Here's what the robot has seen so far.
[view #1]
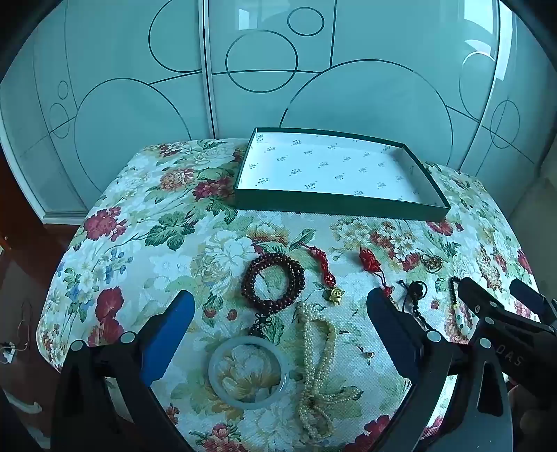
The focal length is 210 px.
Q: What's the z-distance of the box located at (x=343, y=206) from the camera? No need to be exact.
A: About 27 cm from the camera.
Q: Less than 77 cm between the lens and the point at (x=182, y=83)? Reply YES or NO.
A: YES
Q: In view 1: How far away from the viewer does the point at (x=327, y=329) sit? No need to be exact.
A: Looks like 18 cm.
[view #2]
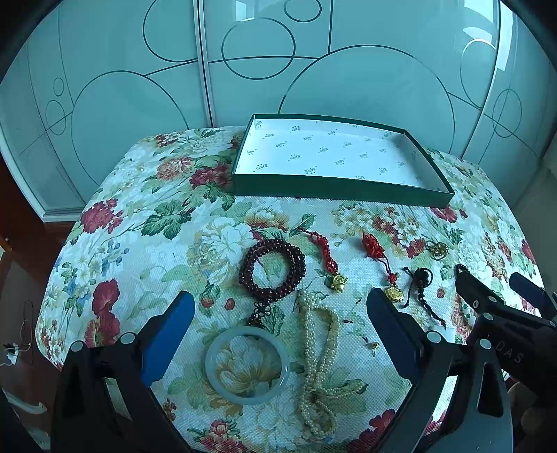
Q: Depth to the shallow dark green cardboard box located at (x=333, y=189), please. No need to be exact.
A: Around 26 cm.
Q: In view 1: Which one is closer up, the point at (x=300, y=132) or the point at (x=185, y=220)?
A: Should be the point at (x=185, y=220).
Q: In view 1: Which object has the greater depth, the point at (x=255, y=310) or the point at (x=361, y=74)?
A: My answer is the point at (x=361, y=74).
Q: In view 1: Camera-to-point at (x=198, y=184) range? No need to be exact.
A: The depth is 32 cm.
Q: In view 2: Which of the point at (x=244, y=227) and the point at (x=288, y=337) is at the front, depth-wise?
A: I'd say the point at (x=288, y=337).
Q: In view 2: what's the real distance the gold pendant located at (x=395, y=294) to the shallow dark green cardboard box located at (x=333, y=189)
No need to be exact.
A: About 14 cm, straight-line.
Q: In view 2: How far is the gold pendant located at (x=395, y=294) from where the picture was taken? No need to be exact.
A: Its depth is about 18 cm.
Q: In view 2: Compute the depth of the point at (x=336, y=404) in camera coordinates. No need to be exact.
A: About 13 cm from the camera.
